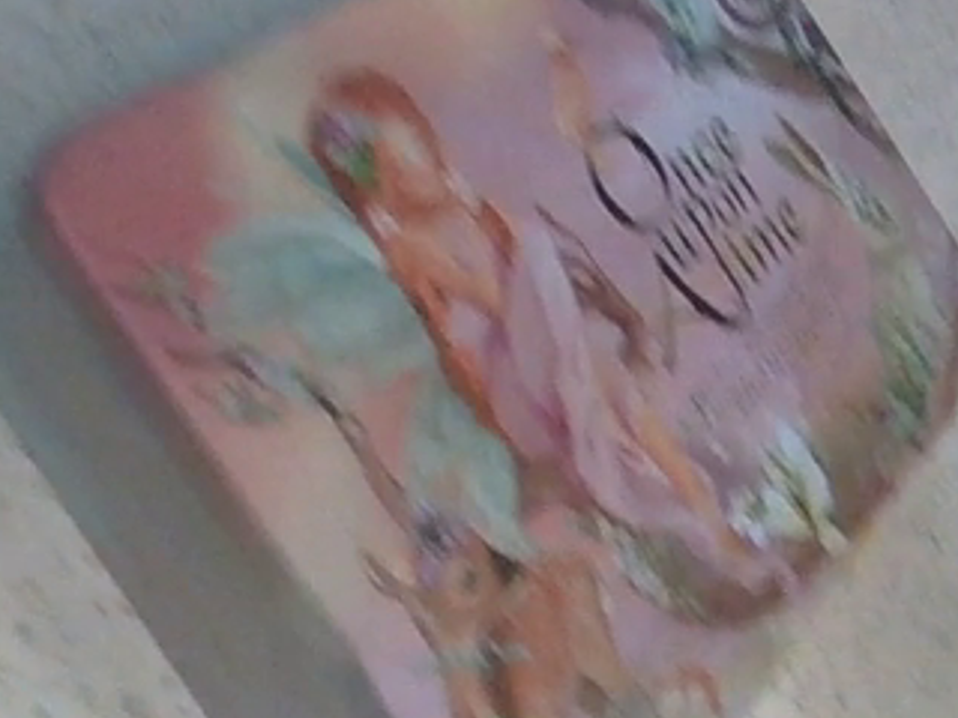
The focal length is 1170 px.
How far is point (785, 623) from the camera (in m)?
0.265
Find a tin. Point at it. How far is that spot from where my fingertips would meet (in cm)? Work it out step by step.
Where the fingertips would meet: pixel (395, 710), depth ≈ 9.3 cm
Tin: pixel (531, 435), depth ≈ 24.3 cm
Forward = object depth - fingertip depth = 24.3 - 9.3 = 15.0 cm
Right of the fingertips ≈ 3.0 cm
Down from the fingertips ≈ -0.2 cm
Distance = sqrt(forward^2 + right^2 + down^2) = sqrt(15.0^2 + 3.0^2 + (-0.2)^2) = 15.3 cm
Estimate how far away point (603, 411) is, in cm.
25.7
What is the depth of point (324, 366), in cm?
22.2
